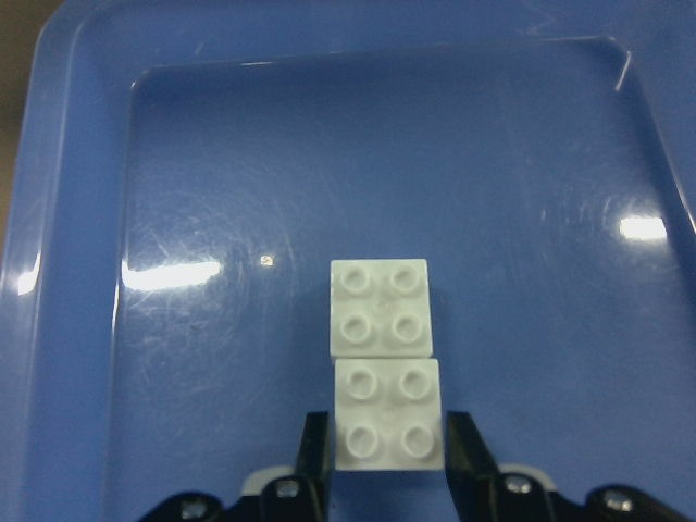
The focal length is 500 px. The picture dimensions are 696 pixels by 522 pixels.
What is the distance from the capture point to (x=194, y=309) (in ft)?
0.603

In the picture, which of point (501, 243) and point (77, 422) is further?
point (501, 243)

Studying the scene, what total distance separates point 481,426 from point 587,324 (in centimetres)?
5.4

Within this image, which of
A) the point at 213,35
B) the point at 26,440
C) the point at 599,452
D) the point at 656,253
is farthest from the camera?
the point at 213,35

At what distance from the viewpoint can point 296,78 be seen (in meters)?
0.219

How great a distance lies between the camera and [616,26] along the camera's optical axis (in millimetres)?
222

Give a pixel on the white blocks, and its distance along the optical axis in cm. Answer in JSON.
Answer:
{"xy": [381, 327], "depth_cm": 16.2}

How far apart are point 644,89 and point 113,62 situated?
22.4 cm

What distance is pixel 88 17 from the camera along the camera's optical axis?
0.193 m

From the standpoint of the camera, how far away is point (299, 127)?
211 mm

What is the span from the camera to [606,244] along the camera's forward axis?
192 millimetres

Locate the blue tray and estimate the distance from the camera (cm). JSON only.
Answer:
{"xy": [219, 436], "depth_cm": 16.8}

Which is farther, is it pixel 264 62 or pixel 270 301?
pixel 264 62

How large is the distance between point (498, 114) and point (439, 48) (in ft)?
0.137

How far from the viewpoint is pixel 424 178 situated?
0.202m

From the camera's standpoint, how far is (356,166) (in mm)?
204

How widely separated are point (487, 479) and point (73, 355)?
0.434 ft

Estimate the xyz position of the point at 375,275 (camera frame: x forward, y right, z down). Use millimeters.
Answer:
(167, 7, 6)

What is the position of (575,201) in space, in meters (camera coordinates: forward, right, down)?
(0.198, 0.087, -0.022)
